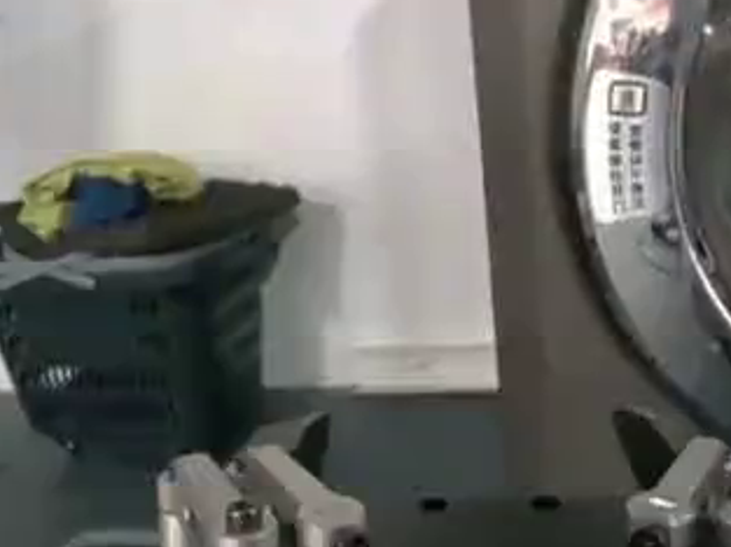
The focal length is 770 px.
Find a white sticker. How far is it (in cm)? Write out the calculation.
Location: (627, 111)
Edges: (625, 73), (625, 218)
Size in pixels = 218 - 73 = 145 px
Actual size ~ 9.8 cm
Distance = focal length * actual size / size in pixels = 770 * 9.8 / 145 = 52.0 cm
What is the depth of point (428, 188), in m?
1.321
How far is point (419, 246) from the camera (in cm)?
135.9
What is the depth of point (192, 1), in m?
1.266
